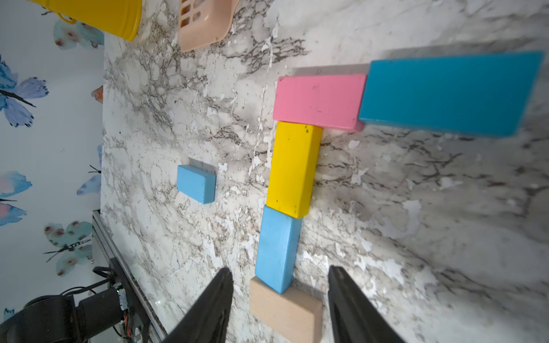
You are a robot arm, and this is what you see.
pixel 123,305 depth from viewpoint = 363 mm.
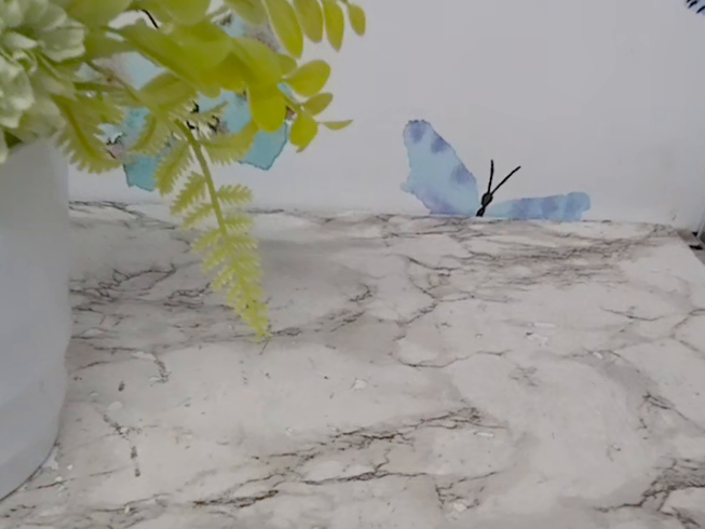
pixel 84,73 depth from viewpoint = 181 mm.
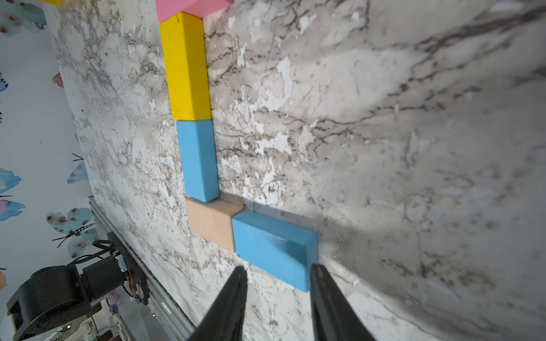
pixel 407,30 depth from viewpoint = 67 mm.
